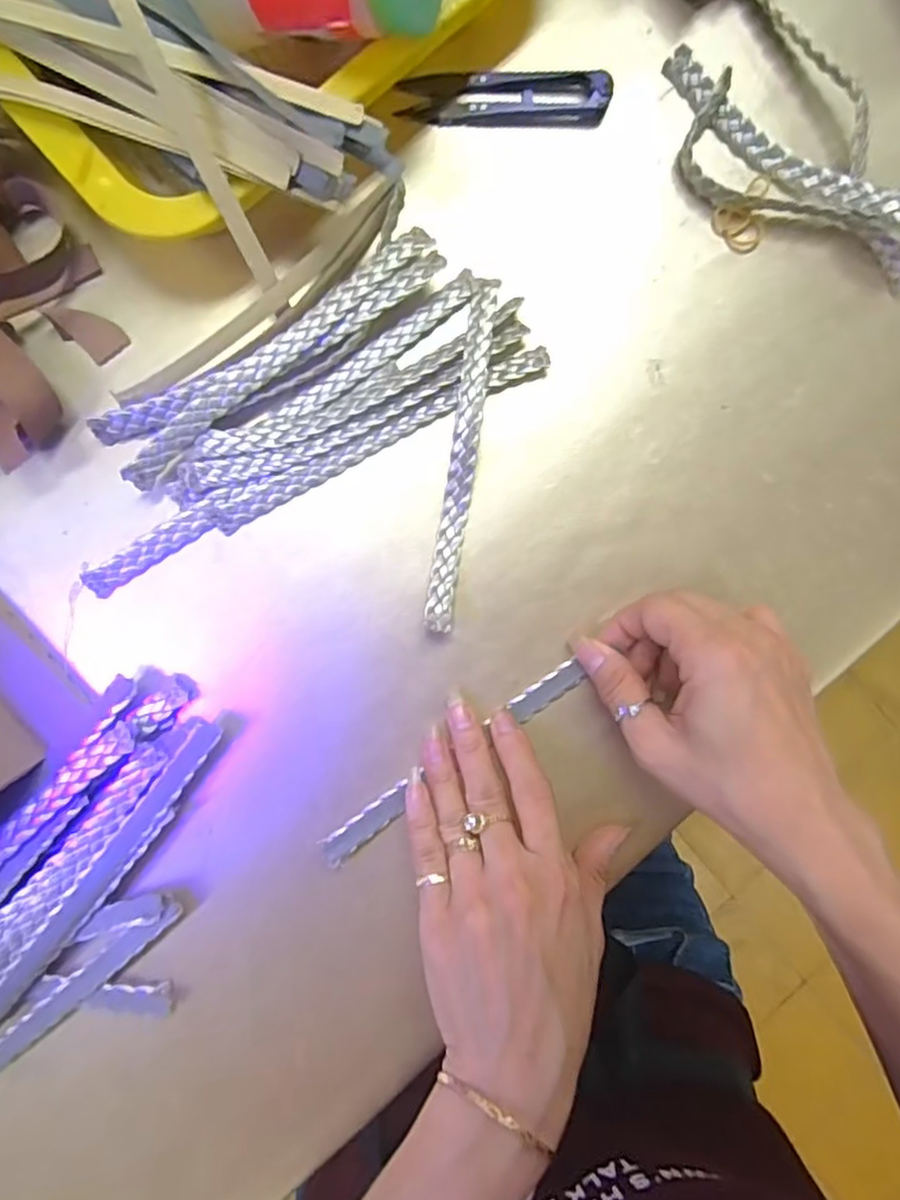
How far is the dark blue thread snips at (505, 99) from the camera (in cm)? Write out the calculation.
Edge pixels: (394, 90), (613, 90)
Real size ≈ 10.3 cm
Apparent size = 613 − 394 = 219 px
Focal length ≈ 650 px
Distance = focal length × real size / apparent size = 650 × 10.3 / 219 = 30.6 cm
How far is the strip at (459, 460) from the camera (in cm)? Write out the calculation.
Edge pixels: (488, 284), (435, 638)
Real size ≈ 16.6 cm
Apparent size = √((488 − 435)² + (638 − 284)²) = 358 px
Distance = focal length × real size / apparent size = 650 × 16.6 / 358 = 30.1 cm
